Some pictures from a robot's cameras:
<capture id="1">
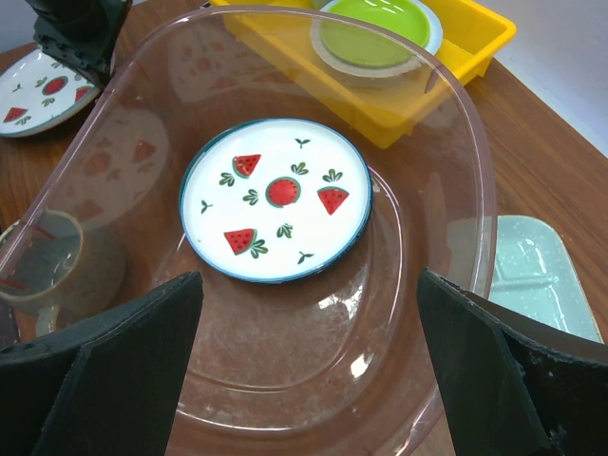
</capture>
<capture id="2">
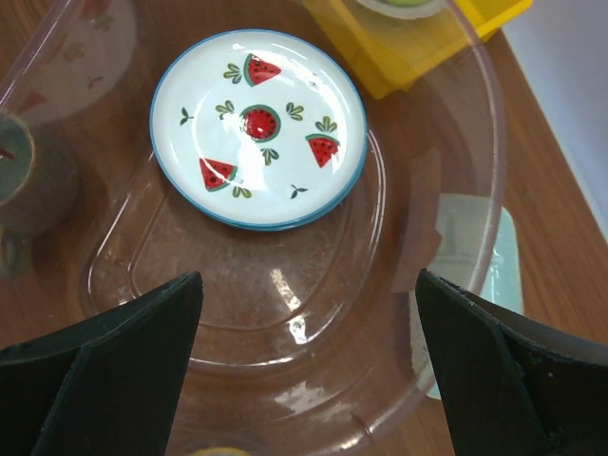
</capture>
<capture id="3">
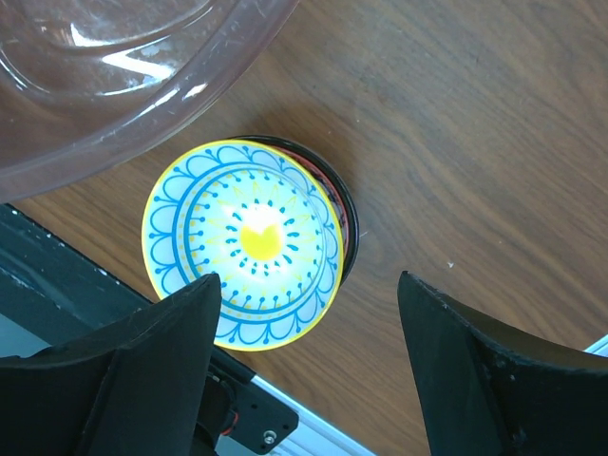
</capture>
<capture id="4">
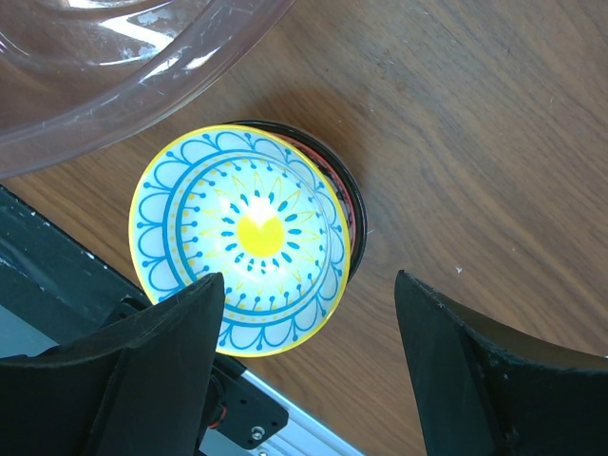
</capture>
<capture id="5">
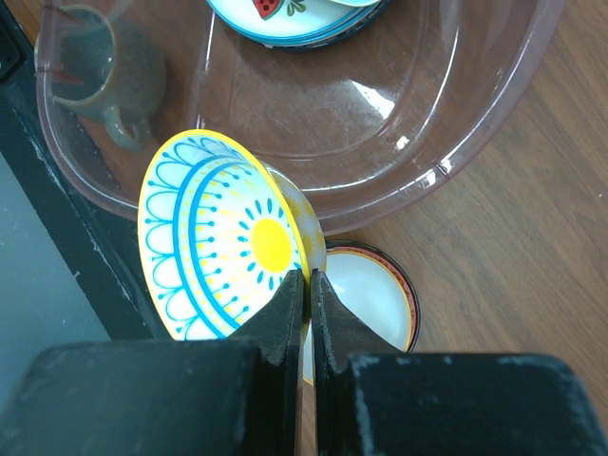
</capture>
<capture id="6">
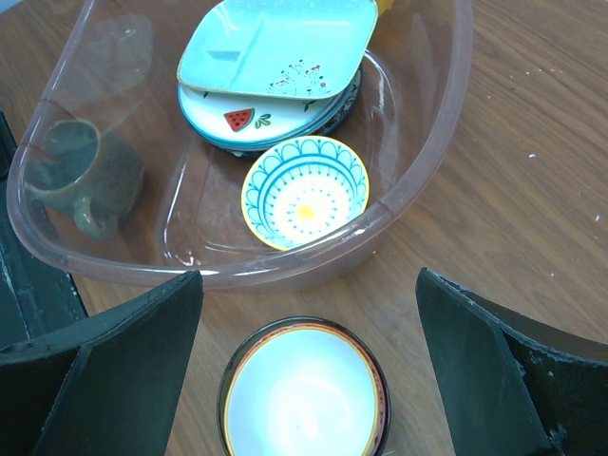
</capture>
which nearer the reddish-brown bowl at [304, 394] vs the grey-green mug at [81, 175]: reddish-brown bowl
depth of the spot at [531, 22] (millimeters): 449
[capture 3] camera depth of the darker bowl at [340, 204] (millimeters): 212
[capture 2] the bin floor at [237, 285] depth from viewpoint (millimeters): 379
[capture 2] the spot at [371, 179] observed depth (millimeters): 430
